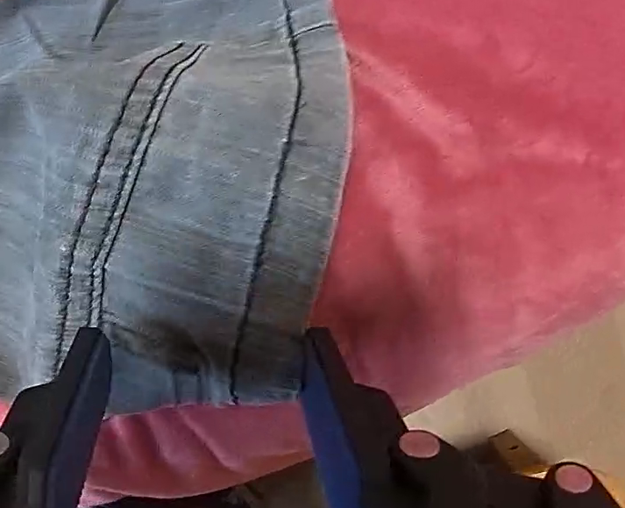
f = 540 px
> what depth is point column 408, row 132 at
(Unit: mm)
about 162 mm
> Please verify whether the lens is less than 300 mm from point column 598, row 444. Answer yes or no.
no
> From the camera's point of view, is point column 82, row 206 more than 300 mm away? Answer yes or no.
no
> Range to point column 399, row 359 in mm?
about 162 mm
> What distance is point column 365, row 418 from the camera at in mm?
about 94 mm
> depth from camera for point column 490, row 244
(Unit: mm)
about 158 mm
> Between point column 598, row 444 and point column 408, row 132, how far is it in mm?
about 668 mm
> how far away is point column 124, row 435 from the camera in this shot
(Unit: mm)
about 152 mm
